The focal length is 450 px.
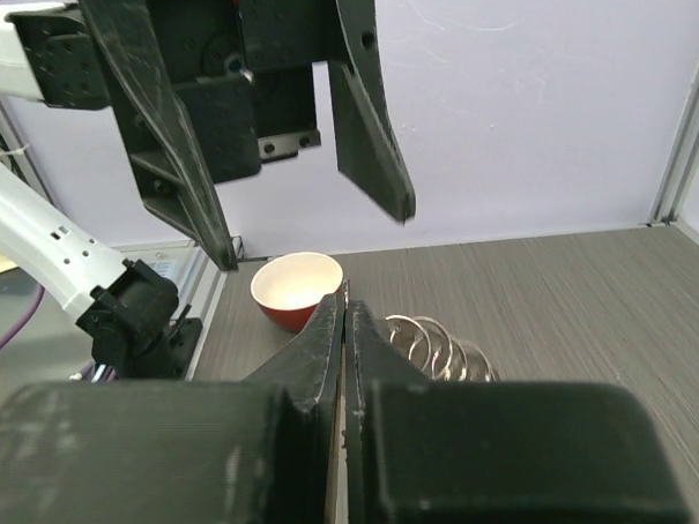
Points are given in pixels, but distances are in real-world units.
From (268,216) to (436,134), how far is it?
11.93 inches

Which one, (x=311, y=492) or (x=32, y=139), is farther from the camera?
(x=32, y=139)

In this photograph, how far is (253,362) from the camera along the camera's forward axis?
0.543m

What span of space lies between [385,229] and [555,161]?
29.0 cm

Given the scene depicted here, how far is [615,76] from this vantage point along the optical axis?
630mm

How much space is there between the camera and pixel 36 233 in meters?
0.412

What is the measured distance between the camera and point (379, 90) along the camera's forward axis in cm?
19.5

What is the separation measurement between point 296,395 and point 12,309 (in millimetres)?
786

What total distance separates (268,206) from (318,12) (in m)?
0.561

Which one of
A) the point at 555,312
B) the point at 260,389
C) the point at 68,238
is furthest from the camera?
the point at 555,312

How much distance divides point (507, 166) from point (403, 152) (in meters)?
0.167

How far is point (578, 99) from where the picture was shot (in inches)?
25.55

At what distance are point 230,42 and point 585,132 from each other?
2.080 ft

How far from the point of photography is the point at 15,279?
2.425 ft

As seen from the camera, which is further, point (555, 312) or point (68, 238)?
point (555, 312)

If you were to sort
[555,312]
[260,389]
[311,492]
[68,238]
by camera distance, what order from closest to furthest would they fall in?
1. [260,389]
2. [311,492]
3. [68,238]
4. [555,312]

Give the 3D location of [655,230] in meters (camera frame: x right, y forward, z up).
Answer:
(0.472, 0.687, 0.049)

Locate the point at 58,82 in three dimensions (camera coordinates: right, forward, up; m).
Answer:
(-0.177, 0.272, 0.109)

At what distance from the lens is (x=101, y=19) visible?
156 millimetres

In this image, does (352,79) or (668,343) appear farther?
(668,343)

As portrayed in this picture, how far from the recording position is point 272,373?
3.32 inches

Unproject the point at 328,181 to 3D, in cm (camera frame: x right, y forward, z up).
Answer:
(-3.3, 72.6, 12.9)

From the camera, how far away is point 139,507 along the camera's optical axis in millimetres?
29
